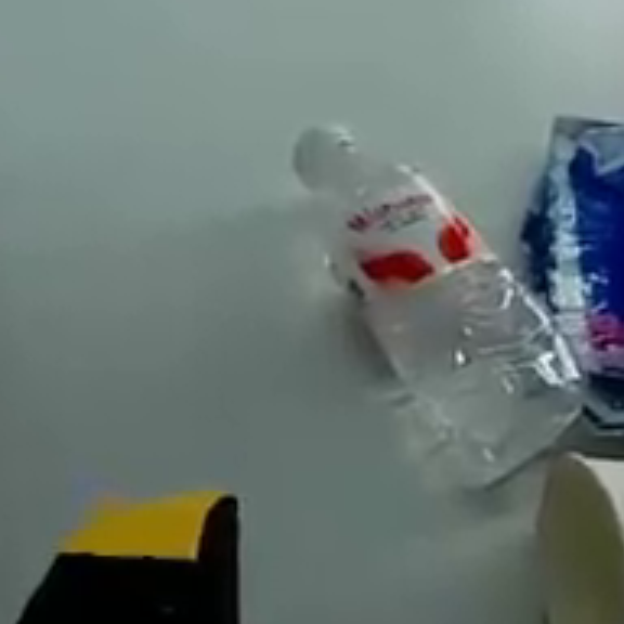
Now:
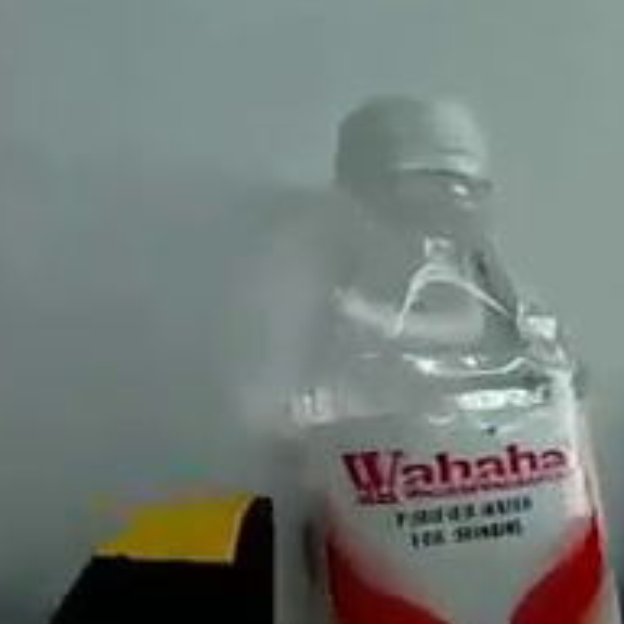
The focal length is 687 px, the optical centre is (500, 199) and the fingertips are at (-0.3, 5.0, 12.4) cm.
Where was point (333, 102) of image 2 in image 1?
[270, 164]
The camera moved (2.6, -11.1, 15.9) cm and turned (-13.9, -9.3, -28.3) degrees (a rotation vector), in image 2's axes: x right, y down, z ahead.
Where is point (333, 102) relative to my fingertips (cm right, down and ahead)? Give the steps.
Same point in image 1: (270, 164)
Lens distortion: small
Without the rotation = (270, 164) rotated by (13.9, 9.3, 28.3) degrees = (461, -80)
Disparity in y = -80 − 102 = -182 px
Pixels from centre = -80 − 199 = -279 px
Depth = (focal length × move down − pixels from centre × move ahead) / disparity = (687 × (-11.1) − (-279) × 15.9) / (-182) = (-7625.7 − (-4436.1)) / (-182) = -3189.6 / (-182) = 17.5 cm
Right of the camera = (x − centre x) × depth / focal length = (333 − 500) × 17.5 / 687 = -4.3 cm
Down from the camera = (y − centre y) × depth / focal length = (102 − 199) × 17.5 / 687 = -2.5 cm
Offset = (right, down, depth) − fingertips = (-4.3, -2.5, 17.5) − (-0.3, 5.0, 12.4) = (-4.0, -7.5, 5.1) cm
If I closed now, would that point be between the fingertips? no
